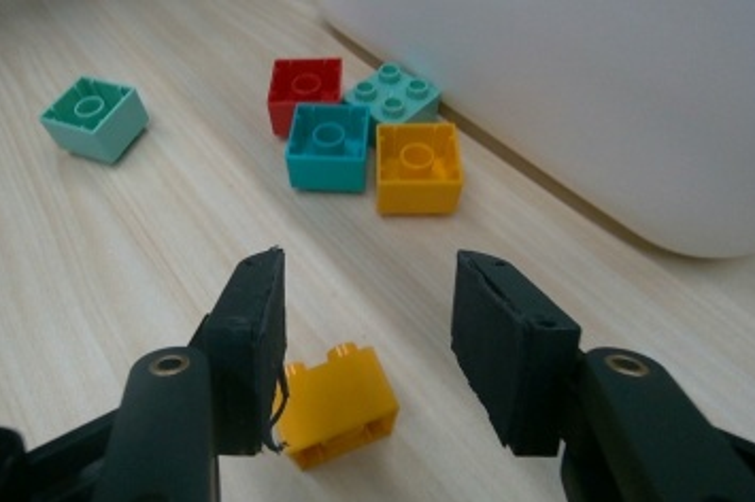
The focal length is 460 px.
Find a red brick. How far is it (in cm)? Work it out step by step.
Pixel: (305, 90)
Edge pixels: (269, 97), (339, 97)
Apparent size = 339 - 269 = 70 px
Real size ~ 3.1 cm
Distance from the camera = focal length * real size / apparent size = 460 * 3.1 / 70 = 20.4 cm
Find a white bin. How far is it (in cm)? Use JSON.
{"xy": [602, 96], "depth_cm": 14.5}
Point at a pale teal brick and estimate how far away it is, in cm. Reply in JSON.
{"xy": [396, 94], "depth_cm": 20.2}
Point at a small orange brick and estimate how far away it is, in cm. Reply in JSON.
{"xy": [339, 409], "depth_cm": 12.3}
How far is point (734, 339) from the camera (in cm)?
15.5
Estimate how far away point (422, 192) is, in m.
0.174
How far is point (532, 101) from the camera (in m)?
0.167
